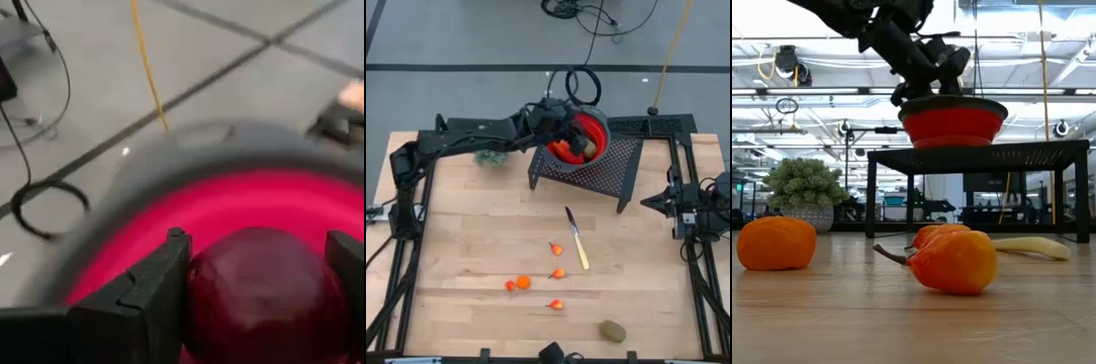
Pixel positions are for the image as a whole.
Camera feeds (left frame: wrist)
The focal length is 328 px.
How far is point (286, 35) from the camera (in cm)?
271.2
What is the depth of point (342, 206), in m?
0.171
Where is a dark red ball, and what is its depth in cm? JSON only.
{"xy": [257, 303], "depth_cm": 7.2}
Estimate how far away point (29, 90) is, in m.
2.102
